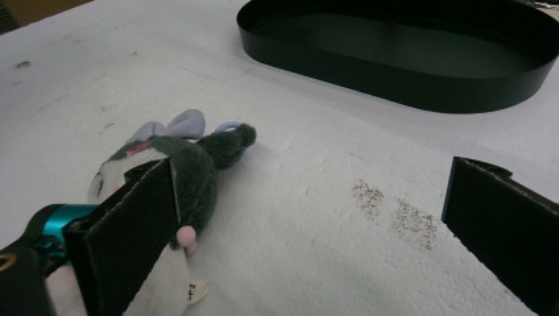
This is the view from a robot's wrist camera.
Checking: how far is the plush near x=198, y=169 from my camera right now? 142 mm
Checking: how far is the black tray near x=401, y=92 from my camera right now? 218 mm
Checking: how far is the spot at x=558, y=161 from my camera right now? 171 mm
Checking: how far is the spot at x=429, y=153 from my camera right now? 187 mm
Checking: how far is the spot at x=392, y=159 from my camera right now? 187 mm
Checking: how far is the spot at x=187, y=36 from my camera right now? 366 mm
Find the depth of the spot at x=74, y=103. 283 mm
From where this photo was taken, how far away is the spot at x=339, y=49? 295 mm
